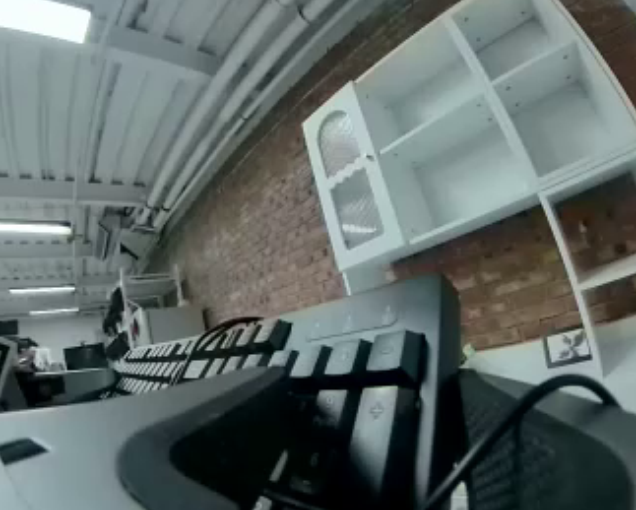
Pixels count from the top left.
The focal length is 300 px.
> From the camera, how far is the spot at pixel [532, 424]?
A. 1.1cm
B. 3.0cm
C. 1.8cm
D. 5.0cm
D. 5.0cm
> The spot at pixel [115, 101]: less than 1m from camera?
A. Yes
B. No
B. No
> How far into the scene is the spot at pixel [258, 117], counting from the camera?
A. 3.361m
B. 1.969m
B. 1.969m
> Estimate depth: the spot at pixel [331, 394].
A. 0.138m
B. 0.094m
B. 0.094m
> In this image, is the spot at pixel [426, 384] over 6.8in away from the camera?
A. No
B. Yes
A. No
